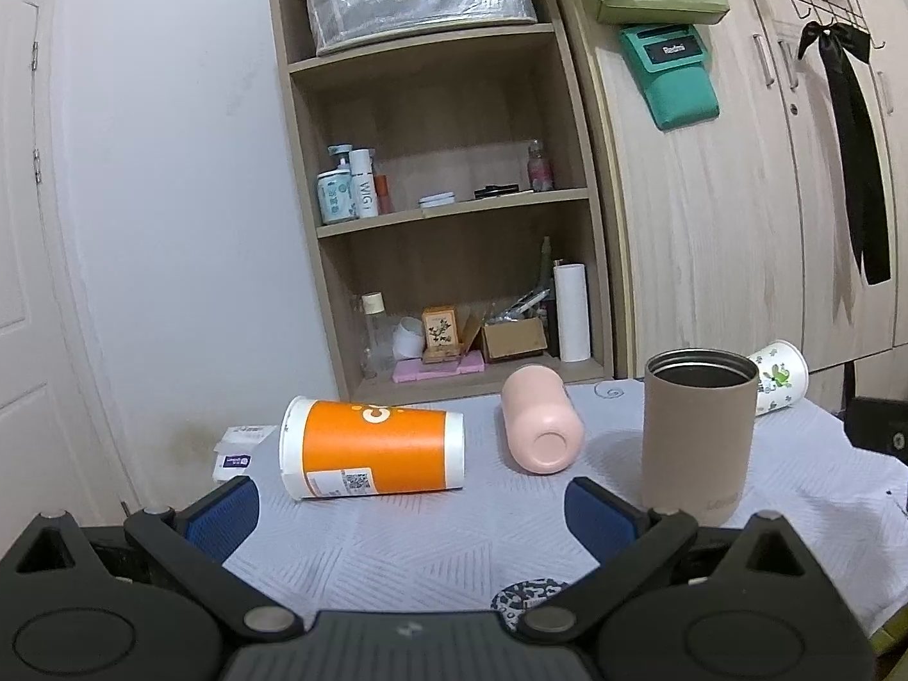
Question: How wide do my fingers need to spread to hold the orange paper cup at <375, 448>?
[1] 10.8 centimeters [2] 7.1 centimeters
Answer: 2

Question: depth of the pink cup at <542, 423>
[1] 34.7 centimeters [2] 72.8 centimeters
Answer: 1

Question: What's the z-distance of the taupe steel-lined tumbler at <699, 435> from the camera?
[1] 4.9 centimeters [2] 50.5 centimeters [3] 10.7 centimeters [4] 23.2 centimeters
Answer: 4

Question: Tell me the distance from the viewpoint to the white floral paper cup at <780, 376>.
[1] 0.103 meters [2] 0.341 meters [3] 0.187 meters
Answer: 2

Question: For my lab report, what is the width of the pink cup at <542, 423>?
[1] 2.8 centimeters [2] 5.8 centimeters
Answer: 2

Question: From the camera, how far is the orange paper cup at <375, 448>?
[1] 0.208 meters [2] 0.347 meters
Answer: 2

